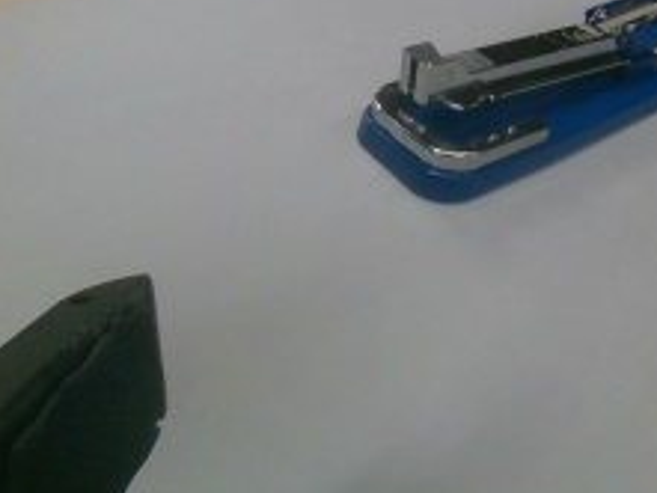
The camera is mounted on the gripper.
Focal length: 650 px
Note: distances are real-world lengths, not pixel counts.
**Can you measure point (111, 250) to point (63, 34)?**
Roughly 15.0 cm.

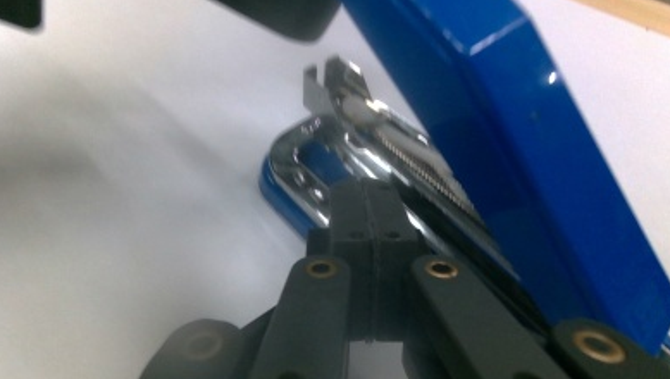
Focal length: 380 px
**Can you measure point (488, 119) to point (426, 164)?**
Roughly 3.2 cm.

